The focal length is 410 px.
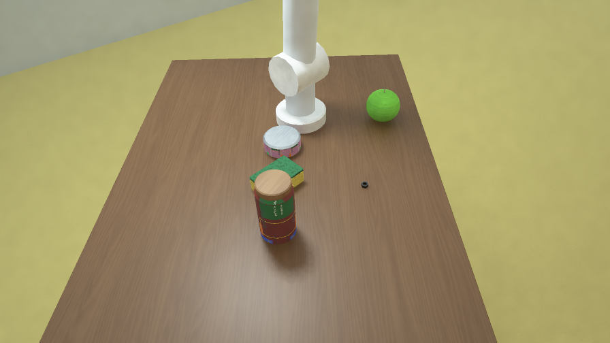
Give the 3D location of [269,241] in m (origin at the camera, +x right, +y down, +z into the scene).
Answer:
(-0.063, 0.128, 0.742)

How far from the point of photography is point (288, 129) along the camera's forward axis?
93.9 centimetres

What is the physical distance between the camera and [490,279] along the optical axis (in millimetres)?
1669

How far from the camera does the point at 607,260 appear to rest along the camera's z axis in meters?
1.717

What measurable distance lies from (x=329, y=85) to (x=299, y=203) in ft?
1.455

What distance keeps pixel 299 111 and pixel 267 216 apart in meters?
0.350

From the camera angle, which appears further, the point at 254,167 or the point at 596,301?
the point at 596,301

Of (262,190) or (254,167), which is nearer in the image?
(262,190)

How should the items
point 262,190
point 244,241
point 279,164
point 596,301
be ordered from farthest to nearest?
point 596,301
point 279,164
point 244,241
point 262,190

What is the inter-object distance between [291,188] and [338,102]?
1.501ft

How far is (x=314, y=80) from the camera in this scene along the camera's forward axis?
0.914 m

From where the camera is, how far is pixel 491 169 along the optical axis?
2134 mm

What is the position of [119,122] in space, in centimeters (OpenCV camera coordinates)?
(-114.2, -30.4, 252.3)

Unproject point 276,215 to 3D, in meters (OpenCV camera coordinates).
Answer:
(-0.048, 0.074, 0.687)

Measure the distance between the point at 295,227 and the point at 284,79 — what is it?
0.339 metres

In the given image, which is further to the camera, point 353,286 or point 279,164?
point 279,164

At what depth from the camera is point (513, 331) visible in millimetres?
1512

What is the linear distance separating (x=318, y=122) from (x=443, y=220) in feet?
1.204

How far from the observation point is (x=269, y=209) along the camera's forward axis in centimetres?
67.7

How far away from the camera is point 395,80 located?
3.750ft

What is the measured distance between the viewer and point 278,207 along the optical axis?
674mm

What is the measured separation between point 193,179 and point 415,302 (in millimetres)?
511

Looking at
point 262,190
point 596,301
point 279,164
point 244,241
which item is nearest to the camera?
point 262,190
